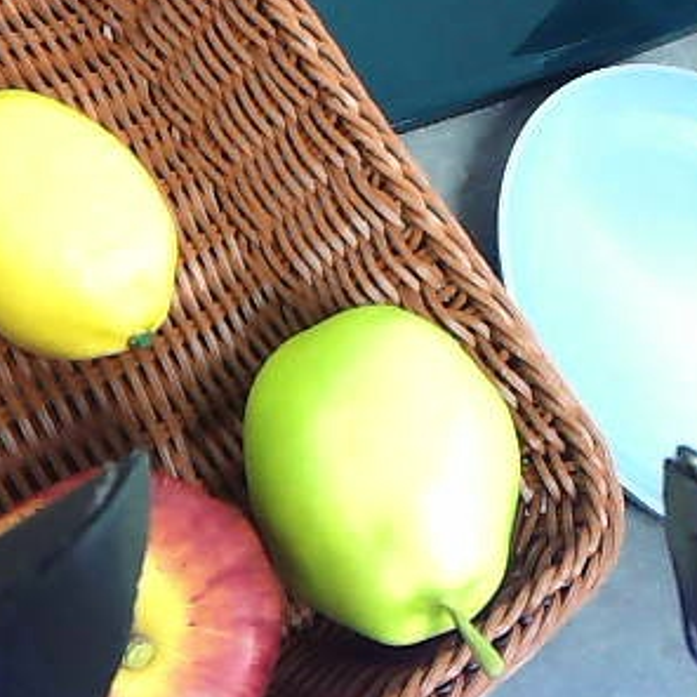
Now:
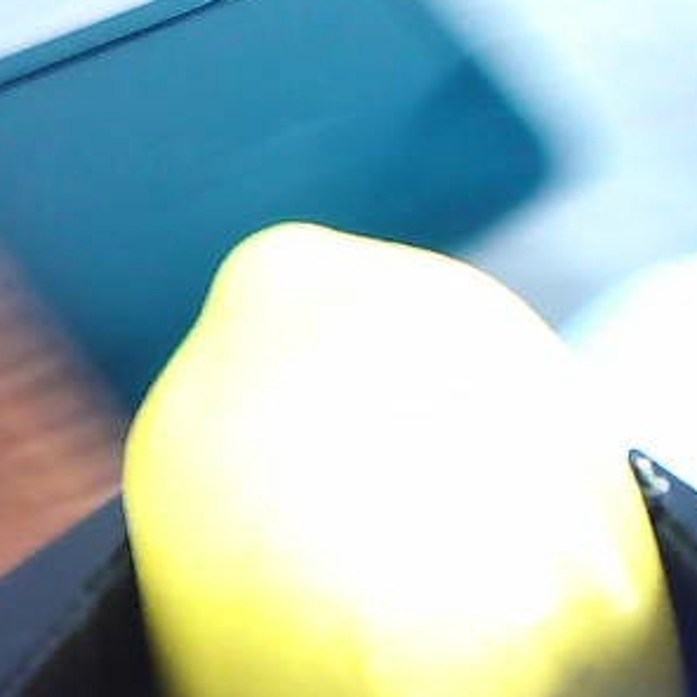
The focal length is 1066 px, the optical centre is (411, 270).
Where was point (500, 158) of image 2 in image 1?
out of view
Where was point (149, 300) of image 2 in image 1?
[362, 11]
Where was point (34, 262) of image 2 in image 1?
out of view
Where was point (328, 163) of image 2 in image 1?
out of view
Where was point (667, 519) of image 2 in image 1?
on the gripper
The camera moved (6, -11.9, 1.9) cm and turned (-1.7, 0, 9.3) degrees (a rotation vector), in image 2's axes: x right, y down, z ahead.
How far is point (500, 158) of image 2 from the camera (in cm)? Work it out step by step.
Same point in image 1: out of view, so can't triangulate
Depth: about 48.5 cm
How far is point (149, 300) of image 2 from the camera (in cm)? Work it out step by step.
Same point in image 1: (362, 11)
Lens distortion: small
Corrected for the turn = (362, 11) rotated by (1.7, 0, -9.3) degrees = (318, -11)
Parallax in y = -11 - 300 = -311 px
Pixels from centre = -11 - 270 = -281 px
Depth = (focal length * move down - pixels from centre * move ahead) / parallax = (1066 * (-11.9) - (-281) * 1.9) / (-311) = (-12685.4 - (-533.9)) / (-311) = -12151.5 / (-311) = 39.1 cm
